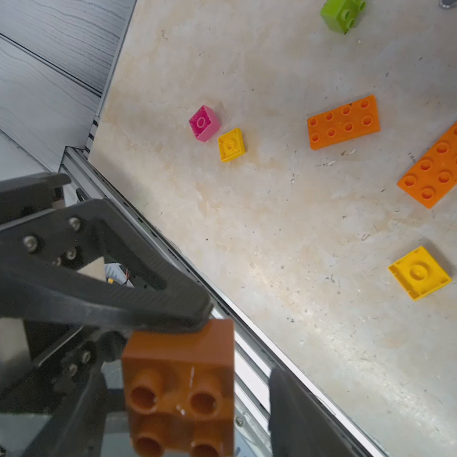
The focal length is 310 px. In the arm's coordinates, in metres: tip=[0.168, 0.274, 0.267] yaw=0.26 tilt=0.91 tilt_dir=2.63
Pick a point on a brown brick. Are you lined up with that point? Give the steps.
Brown brick: at (178, 391)
Going straight down, the gripper lands at: (189, 378)
Error right in the image: about 0.006 m (measured in the arm's xy plane; from this camera angle, the point appears left of the landing spot)
Error up in the image: about 0.002 m
Image right, in the arm's axes = (cos(yaw), sin(yaw)) = (cos(0.26), sin(0.26)) = (0.966, 0.257)
Image up, in the arm's axes = (-sin(yaw), cos(yaw)) = (-0.257, 0.966)
Move = error right * image right + error up * image up = 0.006 * (0.966, 0.257) + 0.002 * (-0.257, 0.966) = (0.005, 0.003) m
New position = tip + move = (0.168, 0.274) + (0.005, 0.003) = (0.173, 0.277) m
Distance to move = sqrt(0.005^2 + 0.003^2) = 0.006 m
Lined up (within 0.02 m)? 0.006 < 0.02, so yes
